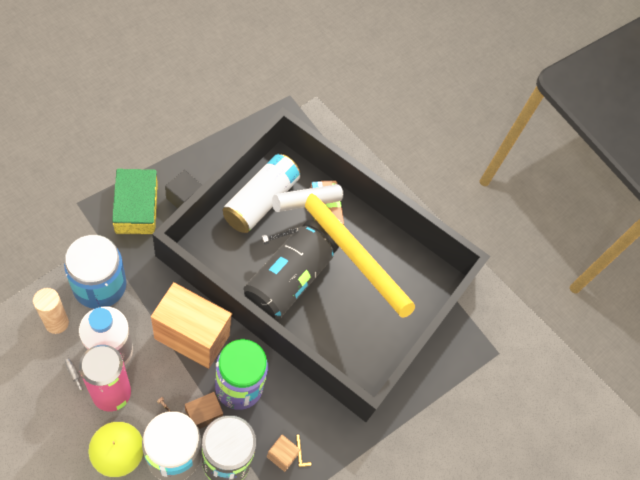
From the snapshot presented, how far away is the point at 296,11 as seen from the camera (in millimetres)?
2416

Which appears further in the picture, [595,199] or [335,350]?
[595,199]

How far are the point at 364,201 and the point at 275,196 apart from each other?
0.17m

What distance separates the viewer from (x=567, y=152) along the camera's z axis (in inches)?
91.02

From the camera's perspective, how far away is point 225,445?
3.193 ft

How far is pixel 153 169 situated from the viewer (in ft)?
4.17

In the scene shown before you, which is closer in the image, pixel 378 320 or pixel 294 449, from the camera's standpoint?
pixel 294 449

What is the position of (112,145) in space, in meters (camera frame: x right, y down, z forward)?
(-0.553, -0.252, 2.123)

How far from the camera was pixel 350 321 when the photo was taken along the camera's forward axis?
1196mm

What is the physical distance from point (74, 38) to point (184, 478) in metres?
1.59

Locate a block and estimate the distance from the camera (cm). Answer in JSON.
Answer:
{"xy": [204, 410], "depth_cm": 107.9}

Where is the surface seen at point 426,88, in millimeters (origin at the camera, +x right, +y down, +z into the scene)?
(314, -447, 2349)

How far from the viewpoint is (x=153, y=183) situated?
1.22 meters

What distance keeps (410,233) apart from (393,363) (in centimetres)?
21.8

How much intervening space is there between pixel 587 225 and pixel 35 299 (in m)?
1.61

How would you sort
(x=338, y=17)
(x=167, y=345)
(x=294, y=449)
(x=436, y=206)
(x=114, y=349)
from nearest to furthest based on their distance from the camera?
(x=114, y=349)
(x=294, y=449)
(x=167, y=345)
(x=436, y=206)
(x=338, y=17)

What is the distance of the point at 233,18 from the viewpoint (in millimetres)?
2371

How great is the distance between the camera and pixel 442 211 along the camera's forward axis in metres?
2.17
